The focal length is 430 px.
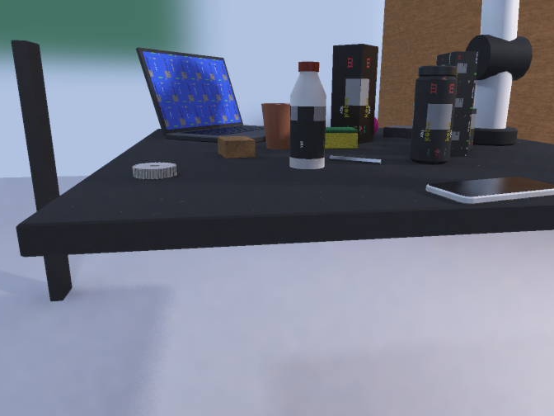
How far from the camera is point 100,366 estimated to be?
1583 millimetres

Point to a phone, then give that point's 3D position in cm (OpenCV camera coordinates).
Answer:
(494, 190), at (23.7, -2.0, 46.0)

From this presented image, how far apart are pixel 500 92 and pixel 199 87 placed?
2.387 feet

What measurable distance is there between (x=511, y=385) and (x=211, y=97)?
4.489 ft

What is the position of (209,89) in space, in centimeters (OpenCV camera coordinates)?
(-18.2, -32.2, 117.8)

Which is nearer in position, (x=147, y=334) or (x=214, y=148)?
(x=214, y=148)

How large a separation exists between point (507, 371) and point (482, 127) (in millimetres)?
1036

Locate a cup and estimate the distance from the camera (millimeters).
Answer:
[277, 125], 825 millimeters

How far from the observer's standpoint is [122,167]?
2.106 ft

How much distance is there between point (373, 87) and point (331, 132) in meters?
0.19

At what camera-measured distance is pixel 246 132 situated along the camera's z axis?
1053 mm

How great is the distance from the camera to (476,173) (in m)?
0.60

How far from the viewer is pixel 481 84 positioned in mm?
925

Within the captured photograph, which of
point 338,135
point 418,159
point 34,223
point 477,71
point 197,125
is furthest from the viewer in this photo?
point 197,125

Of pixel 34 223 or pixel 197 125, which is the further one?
pixel 197 125

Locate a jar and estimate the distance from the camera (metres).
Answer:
(434,114), 0.649 metres

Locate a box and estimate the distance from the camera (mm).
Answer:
(236, 147), 724 mm

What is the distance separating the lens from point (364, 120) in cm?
93.8

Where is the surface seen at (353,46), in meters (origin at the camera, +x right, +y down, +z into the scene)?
(0.159, -0.337, 0.894)

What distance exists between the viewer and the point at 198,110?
3.676 feet

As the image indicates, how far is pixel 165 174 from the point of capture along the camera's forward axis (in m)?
0.56
